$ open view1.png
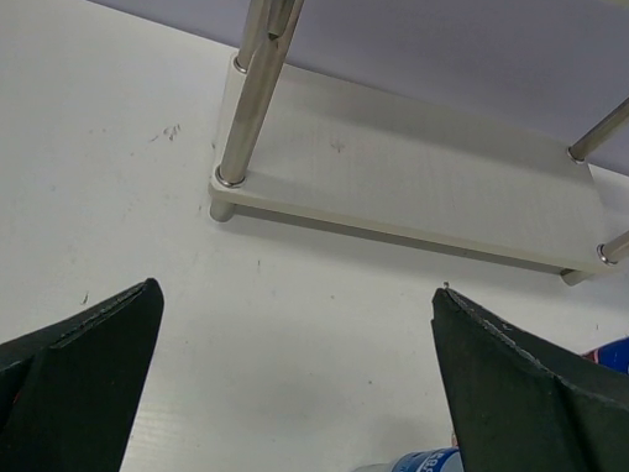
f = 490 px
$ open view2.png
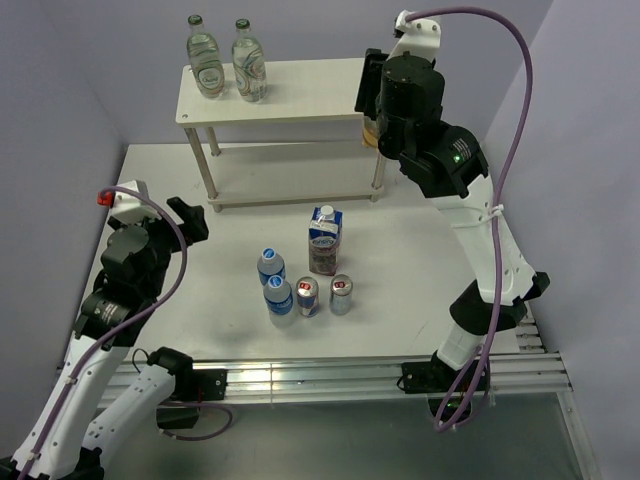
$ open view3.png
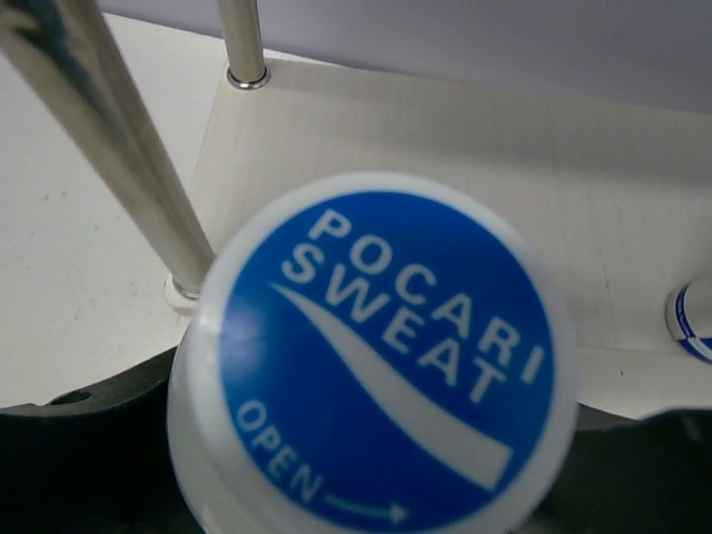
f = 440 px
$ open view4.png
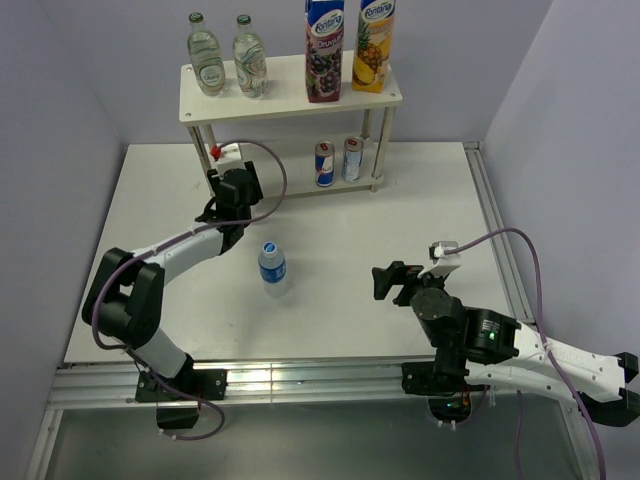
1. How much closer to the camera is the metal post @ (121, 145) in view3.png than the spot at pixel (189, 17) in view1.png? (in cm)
49.3 centimeters
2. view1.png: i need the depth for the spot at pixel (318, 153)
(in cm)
Roughly 51.5 centimeters
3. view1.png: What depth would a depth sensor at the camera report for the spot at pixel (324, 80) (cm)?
Roughly 57.8 centimeters
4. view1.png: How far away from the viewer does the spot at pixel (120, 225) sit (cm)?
Roughly 47.4 centimeters
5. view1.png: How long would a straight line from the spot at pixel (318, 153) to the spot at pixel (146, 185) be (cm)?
Roughly 18.3 centimeters
